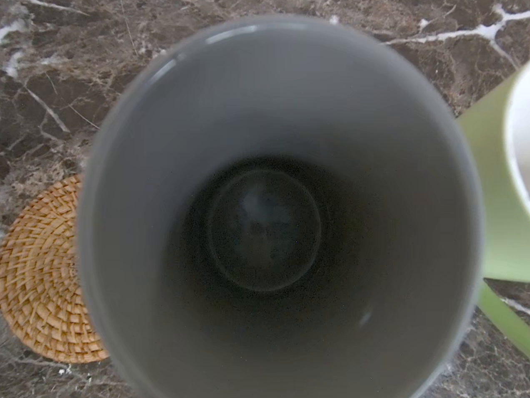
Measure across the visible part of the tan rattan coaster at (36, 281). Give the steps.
Physical size ≈ 9.1 cm
Opposite edges: (31, 202), (56, 359)
Size in the image = √((56 - 31)² + (359 - 202)²) = 159 px
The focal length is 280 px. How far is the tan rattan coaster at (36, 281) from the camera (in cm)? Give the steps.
Depth = focal length · physical size / size in the image = 280 · 9.1 / 159 = 16.0 cm
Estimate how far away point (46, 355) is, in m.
0.163
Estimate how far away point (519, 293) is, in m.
0.199
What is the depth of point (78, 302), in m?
0.169
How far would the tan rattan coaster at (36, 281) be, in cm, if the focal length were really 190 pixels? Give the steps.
Depth = focal length · physical size / size in the image = 190 · 9.1 / 159 = 10.9 cm
